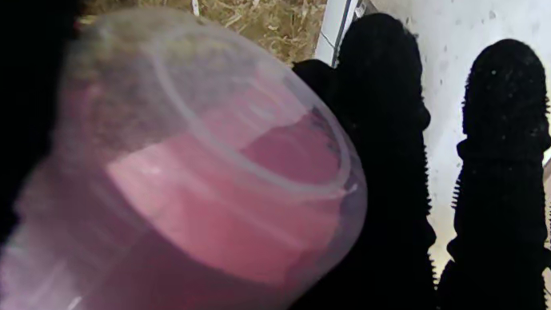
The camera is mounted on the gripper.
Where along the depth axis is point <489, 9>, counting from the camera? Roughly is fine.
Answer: Point <489, 9> sits about 37 centimetres away.
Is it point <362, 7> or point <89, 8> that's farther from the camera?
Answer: Point <362, 7>, it's more distant.
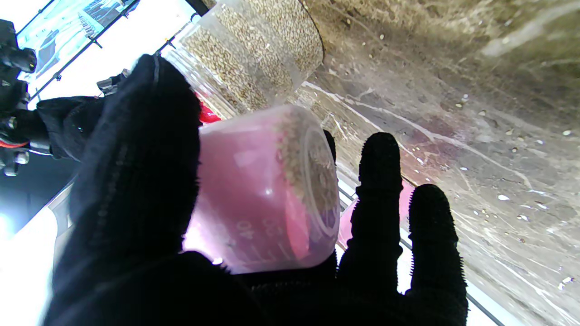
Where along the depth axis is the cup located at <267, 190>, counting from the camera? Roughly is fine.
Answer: The cup located at <267, 190> sits about 8 centimetres away.
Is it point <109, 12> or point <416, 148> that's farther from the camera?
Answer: Point <109, 12>, it's more distant.
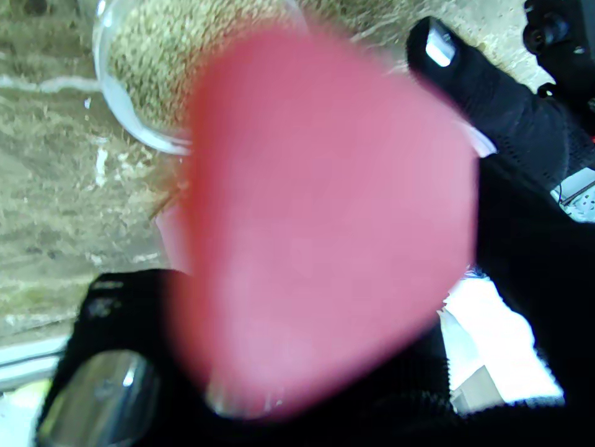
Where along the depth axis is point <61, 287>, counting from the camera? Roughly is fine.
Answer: Point <61, 287> sits about 39 centimetres away.
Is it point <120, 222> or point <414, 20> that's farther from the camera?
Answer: Point <120, 222>, it's more distant.
